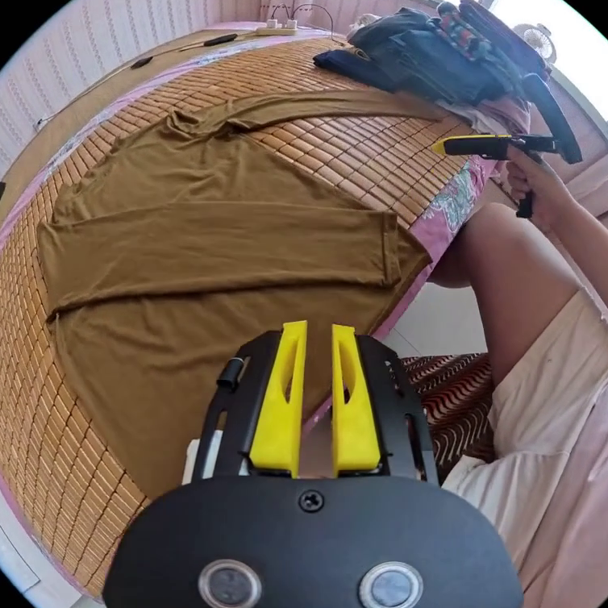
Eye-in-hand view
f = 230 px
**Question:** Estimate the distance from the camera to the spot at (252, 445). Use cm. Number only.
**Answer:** 6.1

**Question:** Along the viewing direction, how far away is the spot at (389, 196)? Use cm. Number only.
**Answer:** 30.1

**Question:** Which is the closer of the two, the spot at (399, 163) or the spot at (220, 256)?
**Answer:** spot at (220, 256)

